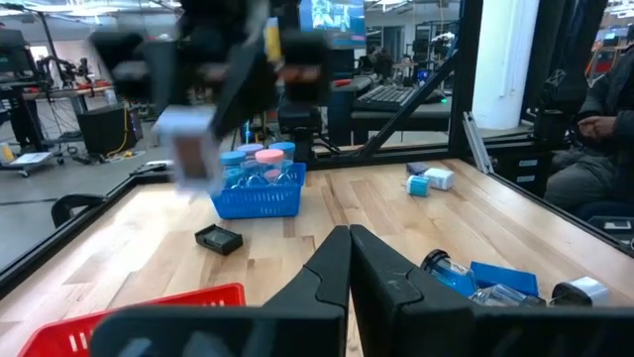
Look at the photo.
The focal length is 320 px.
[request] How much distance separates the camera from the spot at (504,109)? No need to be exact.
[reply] I'd say 368 centimetres.
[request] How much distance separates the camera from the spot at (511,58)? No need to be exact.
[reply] I'd say 348 centimetres.
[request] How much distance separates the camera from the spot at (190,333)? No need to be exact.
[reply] I'd say 4 centimetres.
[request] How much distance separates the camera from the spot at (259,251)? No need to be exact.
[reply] I'd say 42 centimetres.
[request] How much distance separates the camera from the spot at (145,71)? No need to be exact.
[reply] I'd say 27 centimetres.
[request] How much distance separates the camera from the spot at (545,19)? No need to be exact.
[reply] I'd say 353 centimetres.
